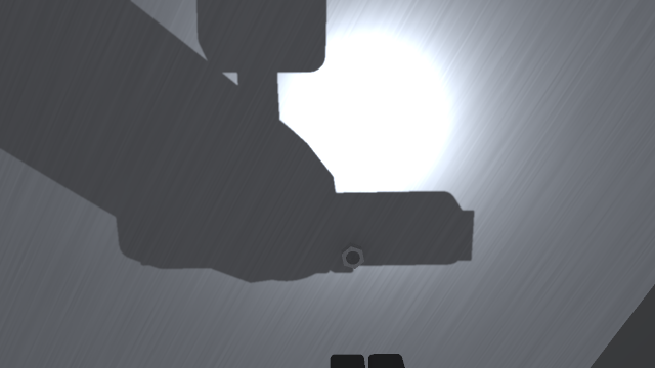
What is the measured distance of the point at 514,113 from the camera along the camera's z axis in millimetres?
204

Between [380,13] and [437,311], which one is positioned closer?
[380,13]

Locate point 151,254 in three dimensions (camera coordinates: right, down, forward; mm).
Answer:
(-82, 33, 217)

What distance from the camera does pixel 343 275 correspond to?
220 millimetres

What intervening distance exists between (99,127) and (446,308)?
18.1cm

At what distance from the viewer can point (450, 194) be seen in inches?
8.33

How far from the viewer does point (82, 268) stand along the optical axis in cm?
21.8

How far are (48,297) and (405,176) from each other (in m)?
0.179

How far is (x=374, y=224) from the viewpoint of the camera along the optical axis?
214 millimetres

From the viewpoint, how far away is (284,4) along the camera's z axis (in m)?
0.193

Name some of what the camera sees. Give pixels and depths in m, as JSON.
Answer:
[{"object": "nut", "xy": [354, 262], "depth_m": 0.215}]

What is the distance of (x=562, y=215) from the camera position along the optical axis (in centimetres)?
21.4

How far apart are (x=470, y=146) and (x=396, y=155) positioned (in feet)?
0.108

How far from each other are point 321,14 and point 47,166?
5.47 inches

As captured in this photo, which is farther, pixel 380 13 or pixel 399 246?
pixel 399 246

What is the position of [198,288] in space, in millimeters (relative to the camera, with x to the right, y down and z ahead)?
(-62, 50, 221)

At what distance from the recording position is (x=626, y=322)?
228 mm
